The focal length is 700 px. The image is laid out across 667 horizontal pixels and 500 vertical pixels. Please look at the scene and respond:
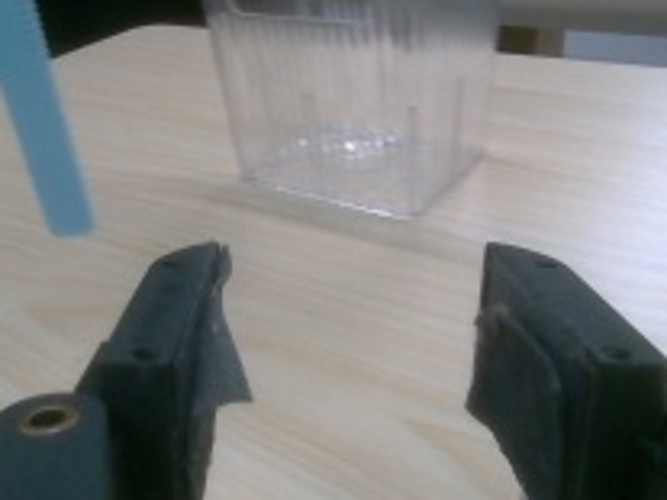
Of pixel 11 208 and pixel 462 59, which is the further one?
pixel 11 208

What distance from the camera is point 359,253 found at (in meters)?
0.285

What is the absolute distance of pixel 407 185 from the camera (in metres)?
0.292

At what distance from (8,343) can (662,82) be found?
14.64 inches

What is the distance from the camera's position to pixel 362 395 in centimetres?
21.9

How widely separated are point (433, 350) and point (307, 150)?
0.372 feet

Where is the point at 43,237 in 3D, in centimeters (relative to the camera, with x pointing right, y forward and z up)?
(-13.4, 31.3, 0.6)

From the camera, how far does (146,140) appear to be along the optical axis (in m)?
0.398

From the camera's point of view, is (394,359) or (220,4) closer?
(394,359)

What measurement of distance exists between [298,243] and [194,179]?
0.283 ft

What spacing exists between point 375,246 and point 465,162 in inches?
2.82

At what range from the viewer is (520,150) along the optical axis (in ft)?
1.156

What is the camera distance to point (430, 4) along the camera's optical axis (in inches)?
10.06

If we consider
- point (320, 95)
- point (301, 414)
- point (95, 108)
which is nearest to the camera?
point (301, 414)

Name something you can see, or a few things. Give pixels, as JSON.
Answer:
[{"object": "toothbrush handle", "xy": [14, 43]}, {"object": "clear box", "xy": [356, 46]}]

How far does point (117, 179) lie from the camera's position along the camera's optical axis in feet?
1.174

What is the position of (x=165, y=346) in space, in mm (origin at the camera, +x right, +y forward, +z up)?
(-18, 76, -11)

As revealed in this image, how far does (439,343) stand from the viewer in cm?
23.6
